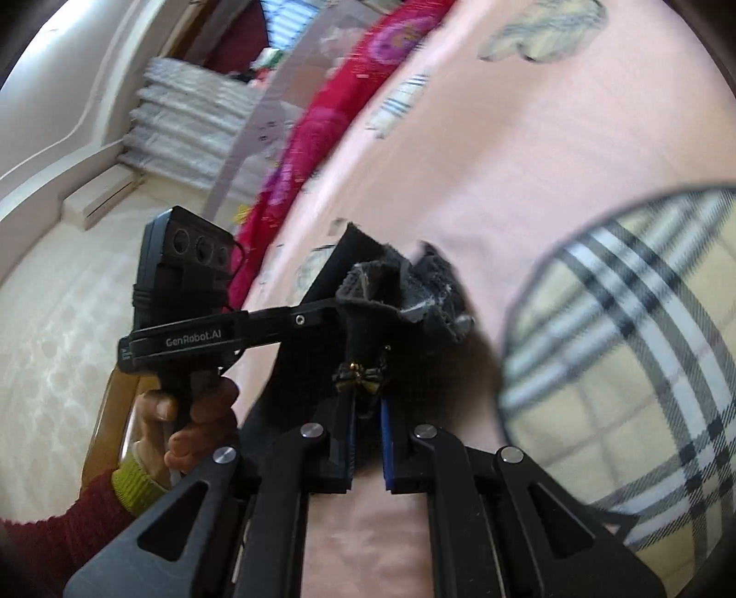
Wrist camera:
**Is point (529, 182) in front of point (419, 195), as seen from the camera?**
yes

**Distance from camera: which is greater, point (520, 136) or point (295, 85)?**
point (295, 85)

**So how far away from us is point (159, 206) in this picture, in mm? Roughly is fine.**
1999 millimetres

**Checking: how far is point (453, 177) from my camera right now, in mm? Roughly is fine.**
239 millimetres

